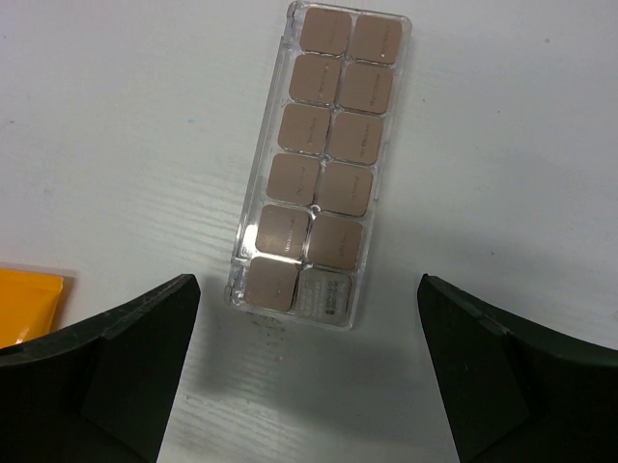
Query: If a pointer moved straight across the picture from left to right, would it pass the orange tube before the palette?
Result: Yes.
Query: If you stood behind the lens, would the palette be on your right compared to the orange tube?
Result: Yes.
